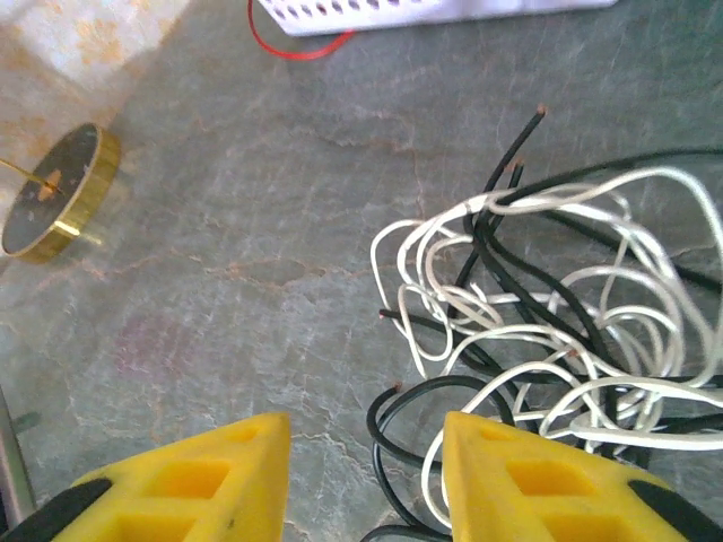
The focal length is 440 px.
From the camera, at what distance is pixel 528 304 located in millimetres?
138

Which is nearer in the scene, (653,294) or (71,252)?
(653,294)

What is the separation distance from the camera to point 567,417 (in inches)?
5.51

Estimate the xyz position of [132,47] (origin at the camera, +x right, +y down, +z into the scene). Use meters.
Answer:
(-0.291, -0.273, 0.545)

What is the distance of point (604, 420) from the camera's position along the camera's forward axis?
0.376 ft

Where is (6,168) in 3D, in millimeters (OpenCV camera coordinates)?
(-416, -114, 505)

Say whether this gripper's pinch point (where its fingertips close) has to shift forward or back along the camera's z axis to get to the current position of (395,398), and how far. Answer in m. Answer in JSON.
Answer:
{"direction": "forward", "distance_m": 0.085}

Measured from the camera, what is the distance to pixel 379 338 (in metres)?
0.194

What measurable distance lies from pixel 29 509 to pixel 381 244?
27.3cm

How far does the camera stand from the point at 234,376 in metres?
0.229

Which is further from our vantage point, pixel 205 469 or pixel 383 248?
pixel 383 248

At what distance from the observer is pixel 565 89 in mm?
197

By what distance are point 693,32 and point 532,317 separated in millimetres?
136

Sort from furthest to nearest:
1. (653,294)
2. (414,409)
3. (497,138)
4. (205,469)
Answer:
(497,138)
(414,409)
(653,294)
(205,469)

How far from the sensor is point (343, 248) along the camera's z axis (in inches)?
8.88

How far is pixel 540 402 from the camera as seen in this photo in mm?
149

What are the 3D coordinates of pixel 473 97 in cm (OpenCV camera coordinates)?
(5.5, -8.6, 22.3)

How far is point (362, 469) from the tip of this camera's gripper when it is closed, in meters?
0.091

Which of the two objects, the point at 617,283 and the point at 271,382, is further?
the point at 271,382

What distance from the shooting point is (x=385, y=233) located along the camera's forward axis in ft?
0.702

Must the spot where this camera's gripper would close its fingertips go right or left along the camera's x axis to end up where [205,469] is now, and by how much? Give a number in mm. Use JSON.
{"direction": "left", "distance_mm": 26}

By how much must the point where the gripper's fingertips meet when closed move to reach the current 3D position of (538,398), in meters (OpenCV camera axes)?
(0.058, 0.009, 0.057)

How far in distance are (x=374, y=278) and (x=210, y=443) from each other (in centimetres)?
13.9

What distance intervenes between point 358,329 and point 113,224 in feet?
0.918

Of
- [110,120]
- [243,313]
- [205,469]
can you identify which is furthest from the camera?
[110,120]

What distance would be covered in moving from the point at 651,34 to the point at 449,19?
4.35 inches
